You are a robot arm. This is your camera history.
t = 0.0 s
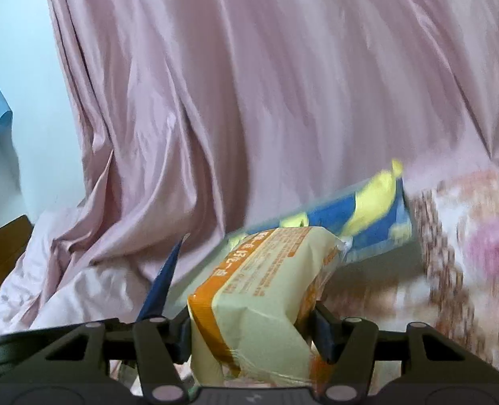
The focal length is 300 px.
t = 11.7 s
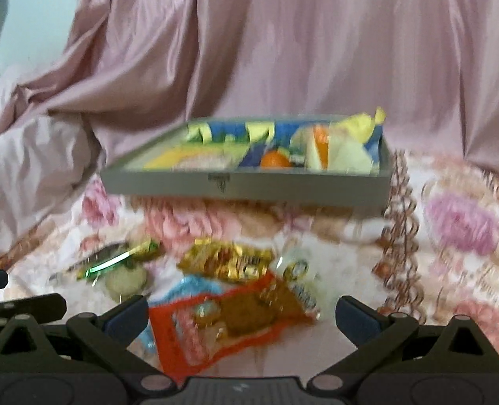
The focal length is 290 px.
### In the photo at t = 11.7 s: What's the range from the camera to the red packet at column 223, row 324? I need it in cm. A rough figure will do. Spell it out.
Twenty-three centimetres

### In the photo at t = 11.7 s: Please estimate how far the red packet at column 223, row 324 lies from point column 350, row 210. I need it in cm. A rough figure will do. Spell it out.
Seventeen centimetres

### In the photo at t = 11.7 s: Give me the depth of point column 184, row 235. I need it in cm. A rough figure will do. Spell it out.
Thirty-five centimetres

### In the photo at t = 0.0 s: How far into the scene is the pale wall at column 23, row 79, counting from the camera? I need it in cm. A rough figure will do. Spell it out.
Ninety-six centimetres

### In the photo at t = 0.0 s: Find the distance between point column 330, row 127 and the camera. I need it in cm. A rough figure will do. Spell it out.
Fifty-four centimetres

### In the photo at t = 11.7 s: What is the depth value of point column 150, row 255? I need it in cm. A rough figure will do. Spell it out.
Thirty-two centimetres

